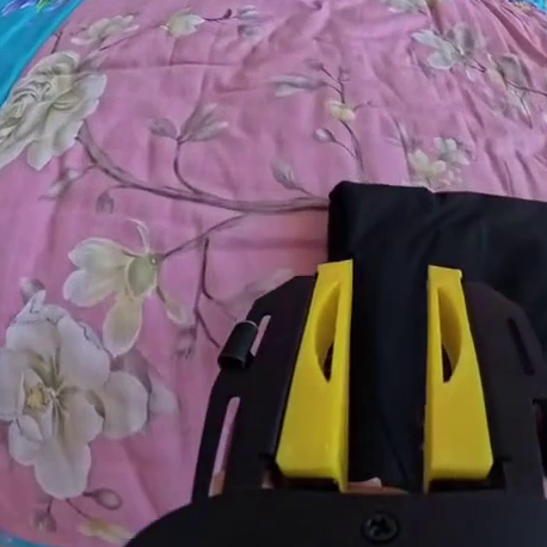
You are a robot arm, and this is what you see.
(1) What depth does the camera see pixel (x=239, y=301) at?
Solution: 21.2 cm
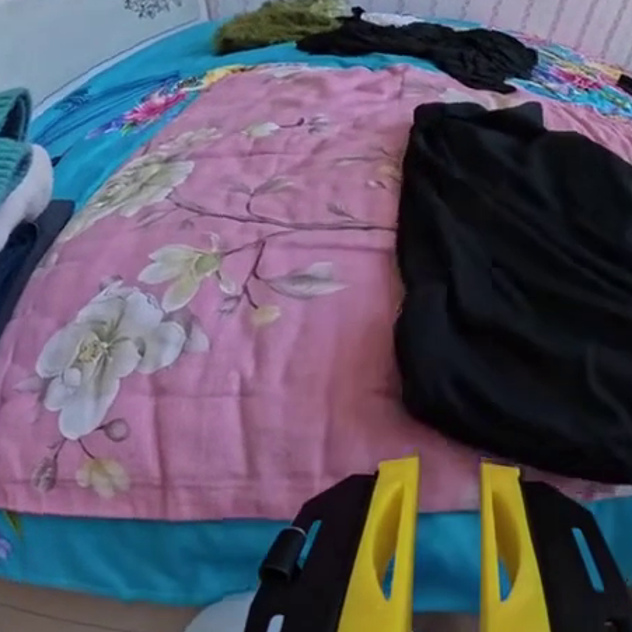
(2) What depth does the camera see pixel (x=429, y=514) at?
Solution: 19.6 cm
